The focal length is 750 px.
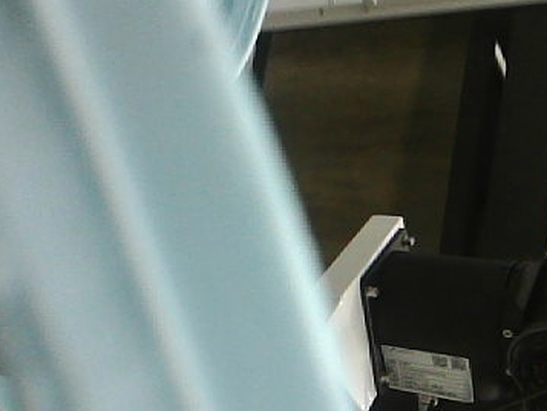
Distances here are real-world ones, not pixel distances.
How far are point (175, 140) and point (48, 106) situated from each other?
0.019 m

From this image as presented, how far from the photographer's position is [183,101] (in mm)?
70

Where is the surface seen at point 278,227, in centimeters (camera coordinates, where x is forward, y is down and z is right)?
(6.7, 0.2, 0.0)

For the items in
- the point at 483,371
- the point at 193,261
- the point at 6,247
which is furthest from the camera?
the point at 483,371

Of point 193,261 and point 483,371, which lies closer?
point 193,261

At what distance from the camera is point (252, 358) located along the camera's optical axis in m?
0.078

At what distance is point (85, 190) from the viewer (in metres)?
0.077

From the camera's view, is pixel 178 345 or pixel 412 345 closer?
pixel 178 345

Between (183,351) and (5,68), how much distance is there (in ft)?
0.151

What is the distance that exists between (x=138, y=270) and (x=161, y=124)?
14 mm

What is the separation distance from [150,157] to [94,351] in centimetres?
2.7

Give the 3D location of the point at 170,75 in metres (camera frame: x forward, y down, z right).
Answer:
(0.073, -0.012, -0.010)

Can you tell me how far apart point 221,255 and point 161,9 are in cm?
2.8

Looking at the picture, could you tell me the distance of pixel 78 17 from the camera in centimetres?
7.6

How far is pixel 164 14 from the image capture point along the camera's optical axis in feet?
0.257

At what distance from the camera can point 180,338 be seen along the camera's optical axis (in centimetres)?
6.6

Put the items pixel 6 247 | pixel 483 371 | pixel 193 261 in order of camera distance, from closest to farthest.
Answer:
pixel 193 261, pixel 6 247, pixel 483 371

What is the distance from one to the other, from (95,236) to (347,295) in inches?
18.27

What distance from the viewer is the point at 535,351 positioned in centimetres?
49.8

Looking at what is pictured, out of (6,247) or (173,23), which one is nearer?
(173,23)

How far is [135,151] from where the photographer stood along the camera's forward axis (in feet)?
0.229

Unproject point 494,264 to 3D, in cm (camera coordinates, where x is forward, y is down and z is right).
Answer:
(52.1, 4.1, 15.2)

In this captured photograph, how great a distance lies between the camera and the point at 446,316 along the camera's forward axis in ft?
1.754
